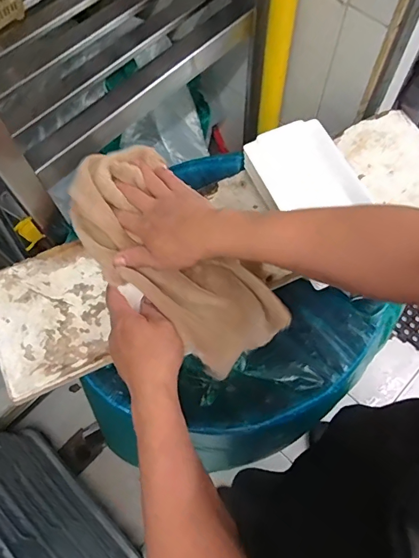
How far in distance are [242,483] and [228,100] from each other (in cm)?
85.7

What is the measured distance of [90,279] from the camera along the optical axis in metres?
0.620

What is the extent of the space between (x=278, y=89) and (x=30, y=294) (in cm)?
57.3

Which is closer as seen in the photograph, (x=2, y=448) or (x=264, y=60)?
(x=264, y=60)

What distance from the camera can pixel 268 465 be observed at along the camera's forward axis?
0.951m

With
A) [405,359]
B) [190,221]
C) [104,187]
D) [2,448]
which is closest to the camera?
[190,221]

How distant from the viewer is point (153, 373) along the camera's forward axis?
42.5 centimetres

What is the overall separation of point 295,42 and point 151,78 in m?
0.278

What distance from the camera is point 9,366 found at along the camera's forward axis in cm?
57.4

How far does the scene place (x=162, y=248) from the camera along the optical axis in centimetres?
48.9

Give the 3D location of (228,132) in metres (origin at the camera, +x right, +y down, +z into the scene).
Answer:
(0.049, -0.376, 1.072)

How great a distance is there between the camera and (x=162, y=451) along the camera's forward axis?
39.0 cm

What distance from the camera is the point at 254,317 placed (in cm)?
52.9

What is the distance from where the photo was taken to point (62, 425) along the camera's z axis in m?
1.333

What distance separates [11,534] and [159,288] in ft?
1.993

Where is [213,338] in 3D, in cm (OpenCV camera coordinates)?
(0.5, 6.9, 48.3)

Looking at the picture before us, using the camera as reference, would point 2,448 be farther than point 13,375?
Yes

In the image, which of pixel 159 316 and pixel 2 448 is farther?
pixel 2 448

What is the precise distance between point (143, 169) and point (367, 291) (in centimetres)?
31.4

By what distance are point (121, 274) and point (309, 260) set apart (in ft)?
0.743

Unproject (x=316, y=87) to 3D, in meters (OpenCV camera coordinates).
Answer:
(0.197, -0.353, 0.769)

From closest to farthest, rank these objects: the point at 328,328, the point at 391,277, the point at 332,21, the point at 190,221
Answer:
the point at 391,277
the point at 190,221
the point at 328,328
the point at 332,21

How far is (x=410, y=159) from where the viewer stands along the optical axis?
0.676 m
